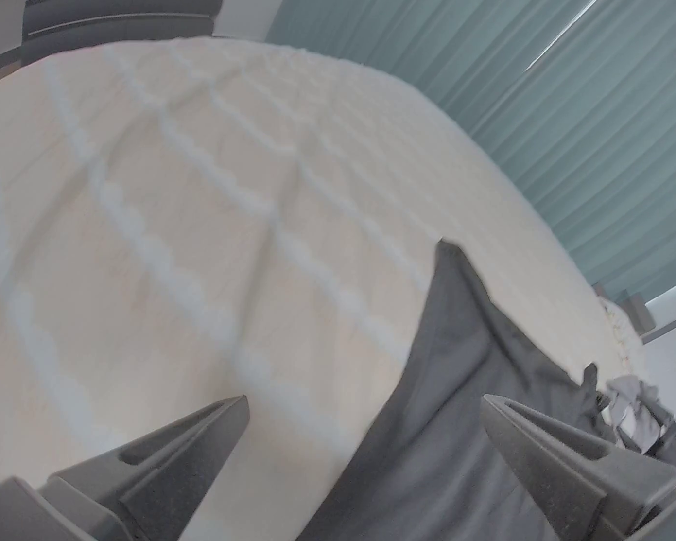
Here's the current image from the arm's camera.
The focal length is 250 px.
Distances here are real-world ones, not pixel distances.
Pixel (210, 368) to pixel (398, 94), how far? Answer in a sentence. The direct distance between pixel (210, 368) and pixel (398, 94) works out to 837 mm.
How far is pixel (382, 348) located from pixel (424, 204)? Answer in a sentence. The distance separating pixel (382, 348) and pixel (424, 204) is roughly 220 mm.
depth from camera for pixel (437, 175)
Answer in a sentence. Pixel (437, 175) lies at roughly 412 mm from the camera.
